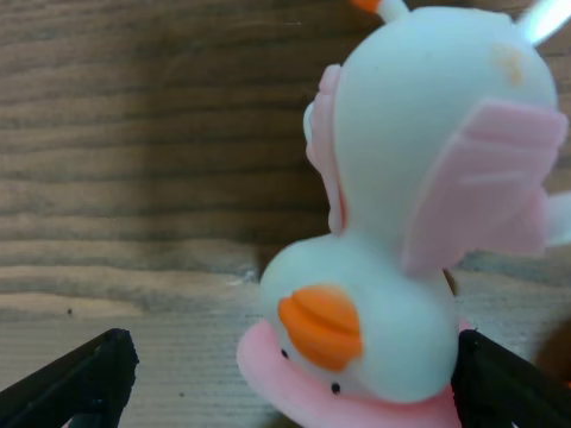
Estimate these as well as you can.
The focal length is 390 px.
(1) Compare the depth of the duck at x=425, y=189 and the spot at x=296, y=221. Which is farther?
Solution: The spot at x=296, y=221 is deeper.
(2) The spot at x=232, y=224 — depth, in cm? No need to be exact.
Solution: Around 13 centimetres.
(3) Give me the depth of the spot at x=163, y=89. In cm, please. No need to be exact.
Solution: About 13 centimetres from the camera.
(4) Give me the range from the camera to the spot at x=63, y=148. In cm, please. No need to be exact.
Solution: Depth: 13 centimetres.
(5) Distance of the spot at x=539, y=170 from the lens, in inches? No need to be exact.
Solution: The camera is 3 inches from the spot at x=539, y=170.
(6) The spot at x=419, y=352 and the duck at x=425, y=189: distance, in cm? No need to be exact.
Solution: Approximately 3 centimetres.
